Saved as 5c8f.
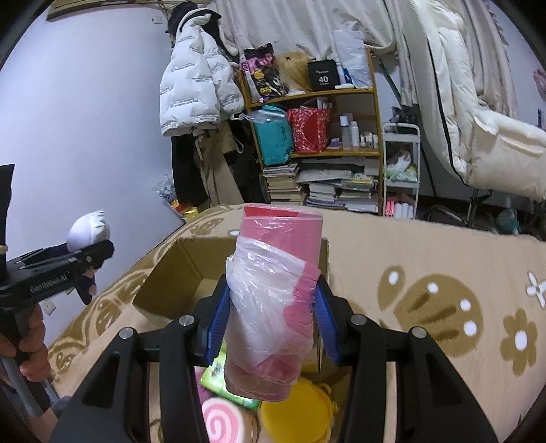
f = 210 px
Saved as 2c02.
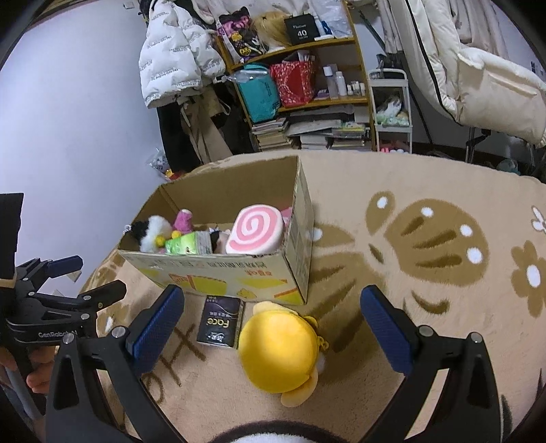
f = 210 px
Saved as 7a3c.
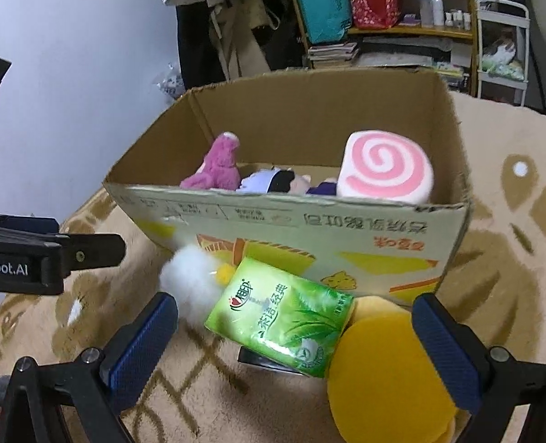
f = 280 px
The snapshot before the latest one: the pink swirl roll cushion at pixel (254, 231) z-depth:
8.0 inches
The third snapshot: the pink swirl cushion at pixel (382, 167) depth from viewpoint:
5.5 inches
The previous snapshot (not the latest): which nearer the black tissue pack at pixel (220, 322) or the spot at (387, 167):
The black tissue pack at pixel (220, 322)
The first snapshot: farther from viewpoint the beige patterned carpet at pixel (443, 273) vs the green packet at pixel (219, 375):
The beige patterned carpet
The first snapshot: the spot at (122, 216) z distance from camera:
40.9 inches
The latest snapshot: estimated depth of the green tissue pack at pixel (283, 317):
5.9 inches
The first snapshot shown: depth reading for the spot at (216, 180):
48.5 inches
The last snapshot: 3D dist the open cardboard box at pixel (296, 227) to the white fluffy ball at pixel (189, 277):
3.8 inches
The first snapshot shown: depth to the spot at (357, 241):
16.4 inches
